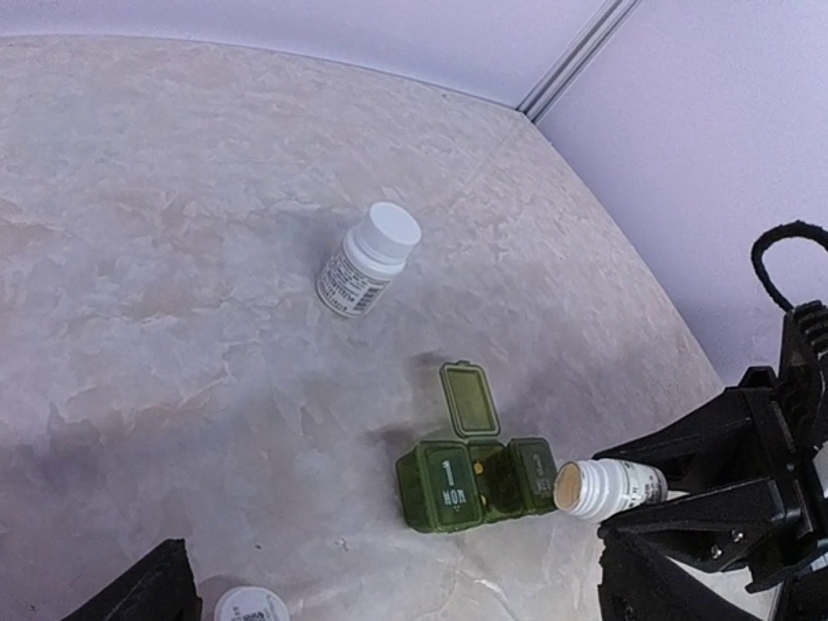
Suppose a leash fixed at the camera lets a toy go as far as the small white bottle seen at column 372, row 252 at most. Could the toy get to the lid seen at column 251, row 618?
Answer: Yes
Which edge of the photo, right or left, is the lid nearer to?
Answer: Left
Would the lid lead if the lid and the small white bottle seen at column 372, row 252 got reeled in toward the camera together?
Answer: Yes
